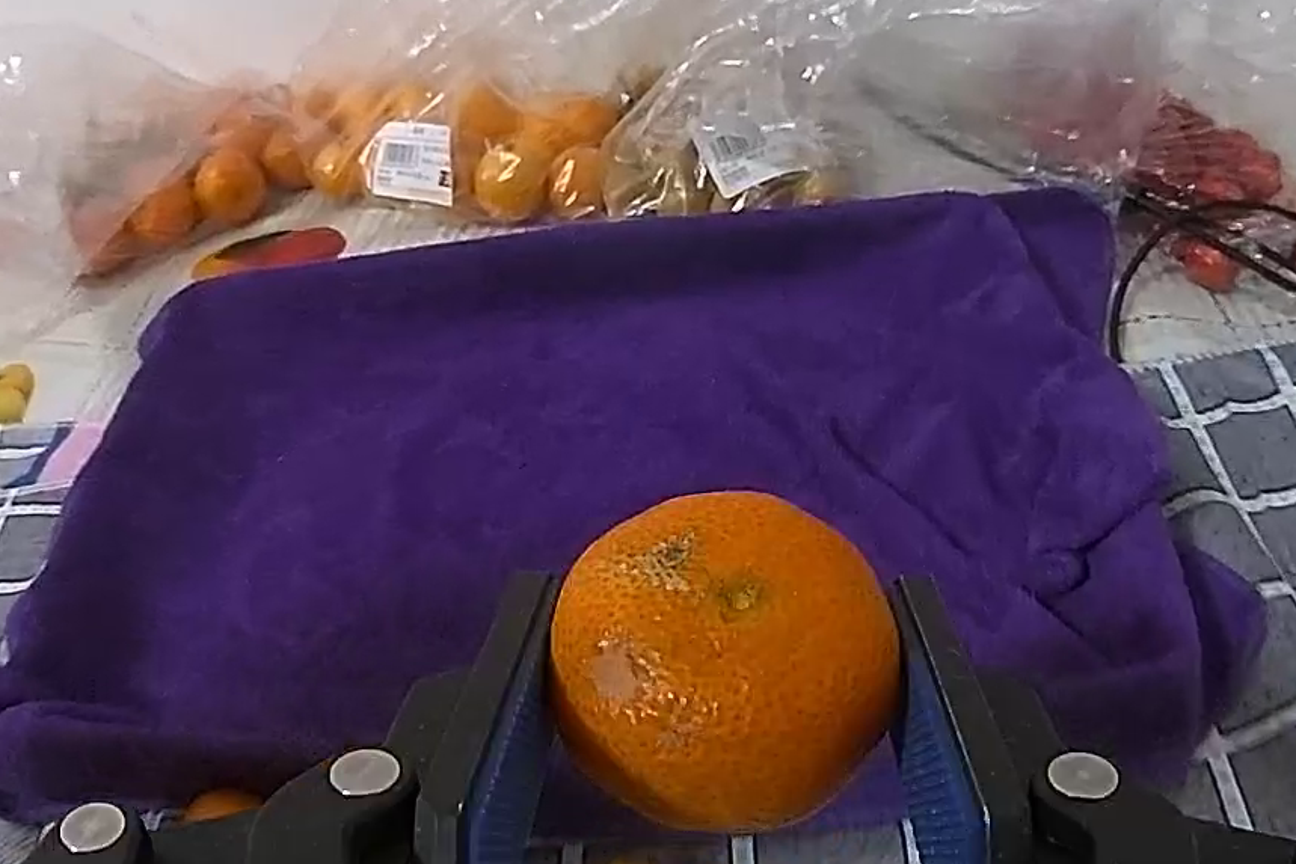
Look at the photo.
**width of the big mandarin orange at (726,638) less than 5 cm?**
yes

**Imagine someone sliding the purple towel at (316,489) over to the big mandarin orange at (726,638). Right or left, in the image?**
right

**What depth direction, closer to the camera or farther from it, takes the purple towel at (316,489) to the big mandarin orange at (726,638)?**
closer

